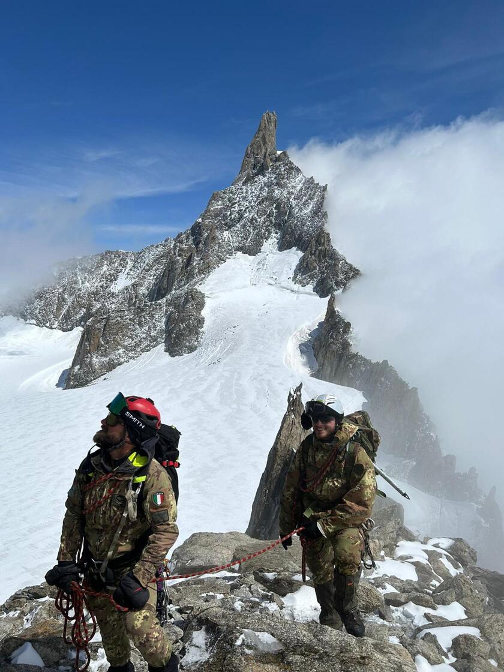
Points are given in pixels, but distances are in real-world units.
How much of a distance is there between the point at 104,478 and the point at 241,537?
36.9 ft

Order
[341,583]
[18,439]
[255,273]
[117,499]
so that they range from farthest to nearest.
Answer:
1. [255,273]
2. [18,439]
3. [341,583]
4. [117,499]

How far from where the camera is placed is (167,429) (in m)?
5.50

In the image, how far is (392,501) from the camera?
967 inches

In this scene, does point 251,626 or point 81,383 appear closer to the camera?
point 251,626

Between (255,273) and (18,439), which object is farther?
(255,273)

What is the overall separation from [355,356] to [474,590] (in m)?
36.9

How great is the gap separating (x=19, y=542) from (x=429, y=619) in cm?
2058

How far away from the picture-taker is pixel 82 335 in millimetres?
65750

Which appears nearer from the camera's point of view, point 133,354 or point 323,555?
point 323,555

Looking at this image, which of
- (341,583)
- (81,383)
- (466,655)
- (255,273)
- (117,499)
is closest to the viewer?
(117,499)

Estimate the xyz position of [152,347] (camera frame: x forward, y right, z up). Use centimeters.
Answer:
(6419, -1449, -162)

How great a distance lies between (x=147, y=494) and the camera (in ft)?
14.1

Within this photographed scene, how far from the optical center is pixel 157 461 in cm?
474

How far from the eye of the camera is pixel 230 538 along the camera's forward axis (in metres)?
13.8

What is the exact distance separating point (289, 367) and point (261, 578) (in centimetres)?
4126

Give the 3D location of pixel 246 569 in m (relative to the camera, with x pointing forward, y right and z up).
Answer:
(10.30, -0.13, -5.47)

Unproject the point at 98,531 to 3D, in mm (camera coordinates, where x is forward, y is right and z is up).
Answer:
(4523, -1577, -2009)

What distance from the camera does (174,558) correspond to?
12.5 metres

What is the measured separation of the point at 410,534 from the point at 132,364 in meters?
49.2

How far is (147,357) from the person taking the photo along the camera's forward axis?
204 feet

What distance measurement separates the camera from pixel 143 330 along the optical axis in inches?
2611

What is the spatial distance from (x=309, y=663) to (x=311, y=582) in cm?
444
